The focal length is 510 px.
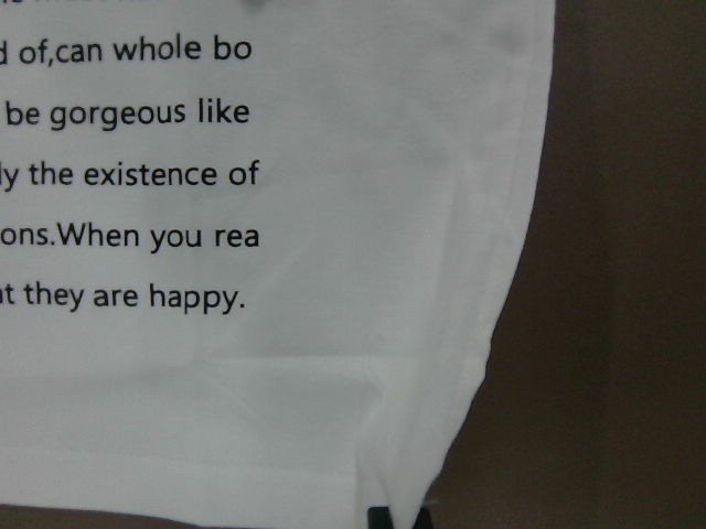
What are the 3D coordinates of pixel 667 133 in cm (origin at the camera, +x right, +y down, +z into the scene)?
(10.9, -4.5, 17.6)

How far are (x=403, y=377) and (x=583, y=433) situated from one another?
0.068m

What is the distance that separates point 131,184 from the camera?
0.613ft

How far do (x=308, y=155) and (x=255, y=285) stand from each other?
51 millimetres

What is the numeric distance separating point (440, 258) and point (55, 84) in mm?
154

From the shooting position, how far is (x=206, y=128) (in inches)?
7.24

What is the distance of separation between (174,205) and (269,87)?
0.055 m

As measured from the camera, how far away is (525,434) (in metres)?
0.184

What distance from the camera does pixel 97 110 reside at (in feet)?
0.610

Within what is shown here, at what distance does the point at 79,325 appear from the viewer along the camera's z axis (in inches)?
7.51

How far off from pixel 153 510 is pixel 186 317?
0.246 ft

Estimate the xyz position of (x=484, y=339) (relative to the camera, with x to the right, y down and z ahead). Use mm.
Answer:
(45, 27, 176)

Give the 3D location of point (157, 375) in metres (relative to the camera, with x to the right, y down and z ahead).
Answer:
(-0.073, 0.042, 0.190)

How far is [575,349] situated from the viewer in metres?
0.182

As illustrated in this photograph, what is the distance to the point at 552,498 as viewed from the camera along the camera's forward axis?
0.606ft

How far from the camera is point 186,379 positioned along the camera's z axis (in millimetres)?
189

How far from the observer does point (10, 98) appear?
0.616 feet

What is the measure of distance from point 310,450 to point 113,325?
0.087m
